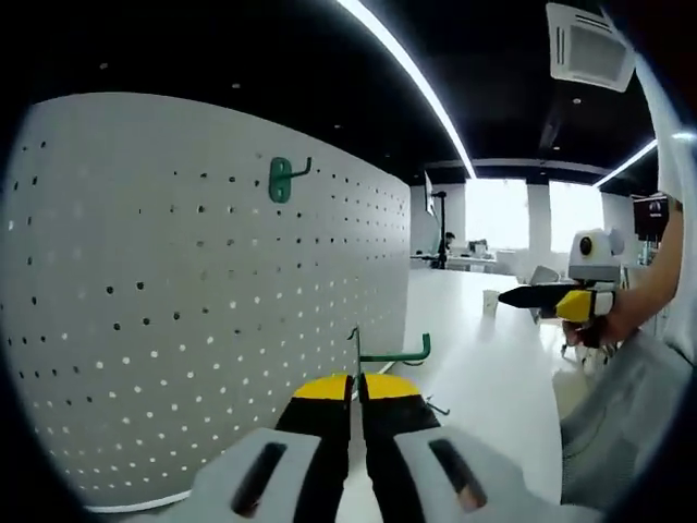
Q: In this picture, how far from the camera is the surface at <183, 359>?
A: 13.4 cm.
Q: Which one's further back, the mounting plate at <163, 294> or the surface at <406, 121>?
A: The surface at <406, 121>.
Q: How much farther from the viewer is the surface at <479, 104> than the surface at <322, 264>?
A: 194.0 cm.
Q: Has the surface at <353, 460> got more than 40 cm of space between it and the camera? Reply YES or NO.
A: NO.
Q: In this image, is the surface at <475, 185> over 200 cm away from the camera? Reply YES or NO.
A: YES.
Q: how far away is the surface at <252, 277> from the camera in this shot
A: 18.7 cm.
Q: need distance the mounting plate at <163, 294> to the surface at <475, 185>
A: 597.1 cm.
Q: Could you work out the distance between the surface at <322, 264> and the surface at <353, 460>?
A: 24.7 cm.
